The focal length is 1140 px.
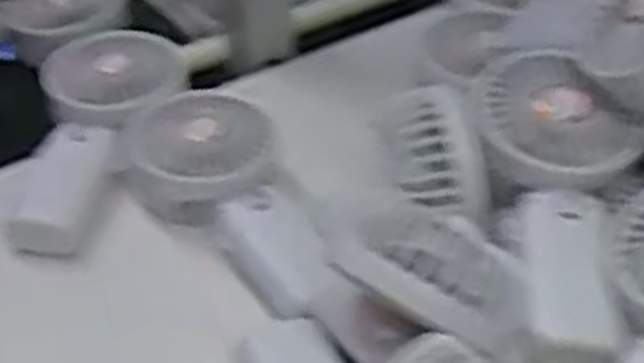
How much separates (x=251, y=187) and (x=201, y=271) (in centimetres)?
6.1

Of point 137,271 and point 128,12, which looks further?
point 128,12

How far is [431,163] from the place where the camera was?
603mm

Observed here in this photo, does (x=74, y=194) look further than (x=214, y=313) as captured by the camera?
Yes

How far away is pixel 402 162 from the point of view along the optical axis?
1.998 feet

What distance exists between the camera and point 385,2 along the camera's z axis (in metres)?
0.91

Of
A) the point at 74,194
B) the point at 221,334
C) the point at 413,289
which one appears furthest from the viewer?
the point at 74,194

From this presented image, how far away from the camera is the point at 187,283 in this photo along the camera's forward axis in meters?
0.61

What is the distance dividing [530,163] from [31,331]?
0.28 m

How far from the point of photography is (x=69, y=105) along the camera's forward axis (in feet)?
2.33

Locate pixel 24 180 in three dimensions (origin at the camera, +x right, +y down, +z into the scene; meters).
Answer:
(-0.181, -0.001, 0.685)

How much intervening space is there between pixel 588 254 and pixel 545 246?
22 mm

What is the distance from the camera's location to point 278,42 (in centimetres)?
87.5

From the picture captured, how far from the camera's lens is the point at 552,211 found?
578 mm

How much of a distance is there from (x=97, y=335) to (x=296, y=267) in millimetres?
115

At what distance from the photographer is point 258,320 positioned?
0.57m

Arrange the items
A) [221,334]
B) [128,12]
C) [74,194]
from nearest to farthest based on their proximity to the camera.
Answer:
[221,334]
[74,194]
[128,12]

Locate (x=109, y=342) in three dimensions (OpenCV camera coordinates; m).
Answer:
(-0.112, 0.085, 0.593)

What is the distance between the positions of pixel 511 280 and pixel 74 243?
0.900 ft

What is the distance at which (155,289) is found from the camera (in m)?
0.61

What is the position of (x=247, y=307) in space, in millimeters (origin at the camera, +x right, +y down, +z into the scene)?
(-39, 65, 586)

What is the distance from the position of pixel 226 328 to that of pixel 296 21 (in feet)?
1.22
